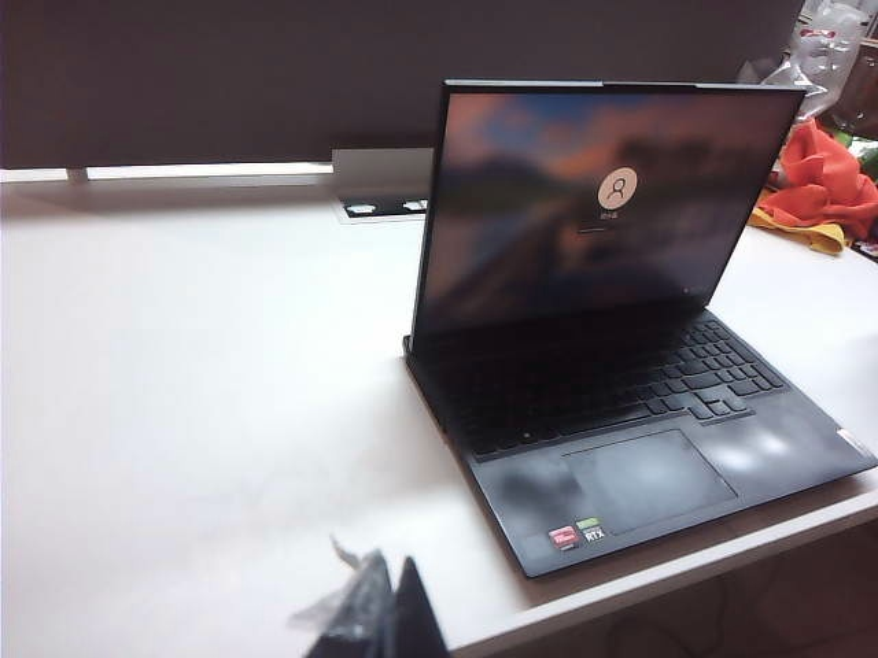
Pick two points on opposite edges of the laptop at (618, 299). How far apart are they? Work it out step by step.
True size ≈ 34.3 cm
Opposite edges: (575, 82), (665, 534)
Size in the image = √((665 − 575)² + (534 − 82)²) = 461 px
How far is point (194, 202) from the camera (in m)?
0.793
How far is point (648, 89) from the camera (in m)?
0.499
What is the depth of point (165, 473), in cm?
46.3
